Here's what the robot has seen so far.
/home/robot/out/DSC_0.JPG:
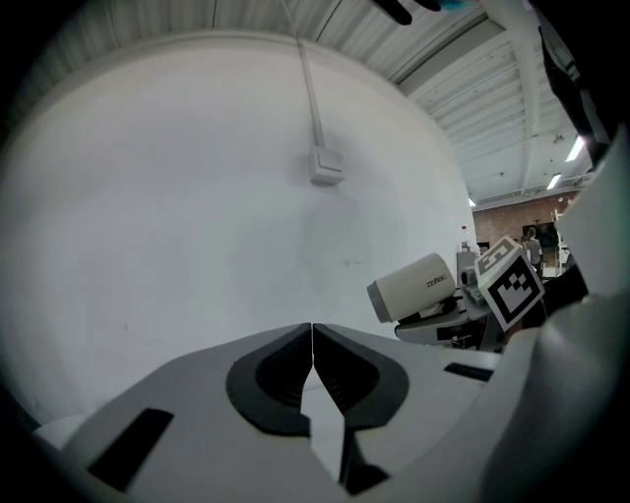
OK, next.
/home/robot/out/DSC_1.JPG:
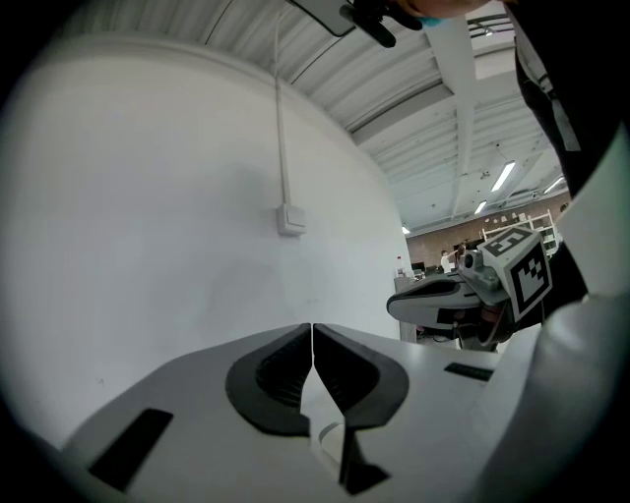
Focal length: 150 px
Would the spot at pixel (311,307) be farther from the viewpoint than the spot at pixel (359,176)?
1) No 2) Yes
1
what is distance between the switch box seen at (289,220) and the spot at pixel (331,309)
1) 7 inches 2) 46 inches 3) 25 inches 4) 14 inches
4
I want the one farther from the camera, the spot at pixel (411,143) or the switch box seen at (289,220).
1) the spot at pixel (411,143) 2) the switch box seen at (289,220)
1
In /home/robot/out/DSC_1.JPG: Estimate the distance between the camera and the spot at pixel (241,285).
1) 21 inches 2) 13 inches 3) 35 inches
2
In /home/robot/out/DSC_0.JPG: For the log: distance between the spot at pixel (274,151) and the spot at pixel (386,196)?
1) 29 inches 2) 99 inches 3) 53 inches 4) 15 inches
4
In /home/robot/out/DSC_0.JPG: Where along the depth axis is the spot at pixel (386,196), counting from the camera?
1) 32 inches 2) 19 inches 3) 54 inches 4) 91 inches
2
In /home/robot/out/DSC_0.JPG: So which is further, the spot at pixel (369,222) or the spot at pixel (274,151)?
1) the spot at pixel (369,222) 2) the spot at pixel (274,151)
1
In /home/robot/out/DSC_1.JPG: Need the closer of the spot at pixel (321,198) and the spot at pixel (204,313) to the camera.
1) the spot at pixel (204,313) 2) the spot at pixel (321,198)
1
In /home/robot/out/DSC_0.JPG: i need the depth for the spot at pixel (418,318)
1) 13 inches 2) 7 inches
2
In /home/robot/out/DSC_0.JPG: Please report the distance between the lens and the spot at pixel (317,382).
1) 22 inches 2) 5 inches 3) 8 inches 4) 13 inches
4
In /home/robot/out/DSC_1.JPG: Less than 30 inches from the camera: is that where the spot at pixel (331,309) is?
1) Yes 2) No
1
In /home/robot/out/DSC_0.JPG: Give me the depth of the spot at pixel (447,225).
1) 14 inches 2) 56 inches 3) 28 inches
3
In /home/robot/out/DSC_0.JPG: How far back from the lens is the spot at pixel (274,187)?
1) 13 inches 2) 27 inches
1
